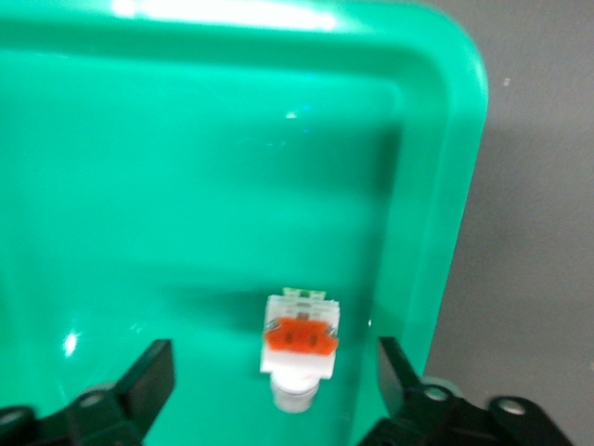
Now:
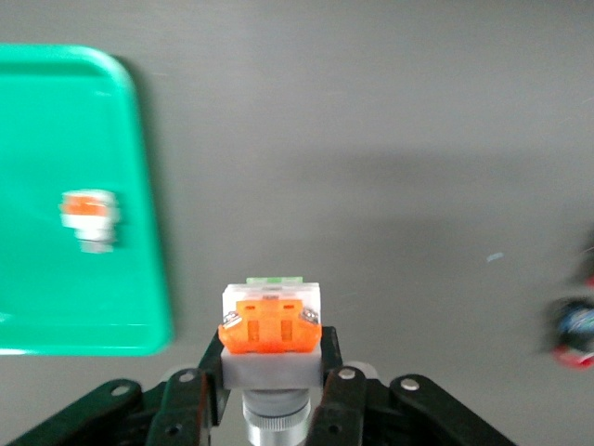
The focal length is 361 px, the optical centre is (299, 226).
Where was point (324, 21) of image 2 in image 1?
out of view
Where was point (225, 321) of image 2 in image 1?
moved
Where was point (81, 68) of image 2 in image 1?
[366, 61]
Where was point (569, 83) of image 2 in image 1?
out of view
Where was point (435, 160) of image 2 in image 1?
out of view
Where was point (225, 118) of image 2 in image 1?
out of view
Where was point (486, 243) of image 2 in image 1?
out of view
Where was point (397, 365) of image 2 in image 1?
out of view
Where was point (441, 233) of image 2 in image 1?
out of view
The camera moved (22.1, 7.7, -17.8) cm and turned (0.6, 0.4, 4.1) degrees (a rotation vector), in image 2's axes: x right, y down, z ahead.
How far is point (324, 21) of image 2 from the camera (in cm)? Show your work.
Same point in image 1: out of view, so can't triangulate
Estimated depth ≈ 32.1 cm
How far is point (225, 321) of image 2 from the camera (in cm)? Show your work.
Same point in image 1: it moved, so can't triangulate
Estimated depth ≈ 13.5 cm
